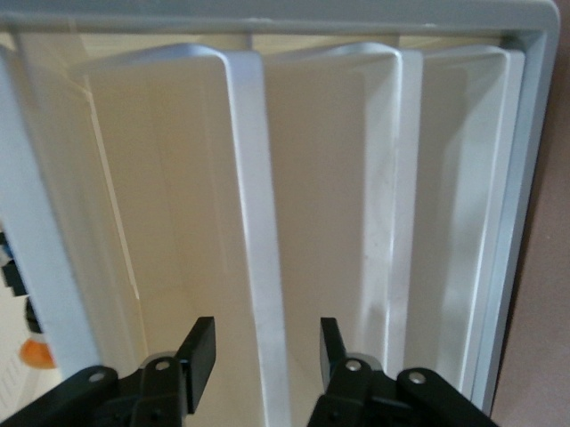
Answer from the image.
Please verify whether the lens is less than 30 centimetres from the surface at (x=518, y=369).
Yes.
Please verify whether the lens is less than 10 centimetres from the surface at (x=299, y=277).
No.
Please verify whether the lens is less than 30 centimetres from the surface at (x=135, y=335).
Yes.
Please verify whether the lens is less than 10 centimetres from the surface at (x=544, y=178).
No.
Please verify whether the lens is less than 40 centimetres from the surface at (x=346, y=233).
Yes.
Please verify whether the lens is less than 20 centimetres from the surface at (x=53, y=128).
Yes.
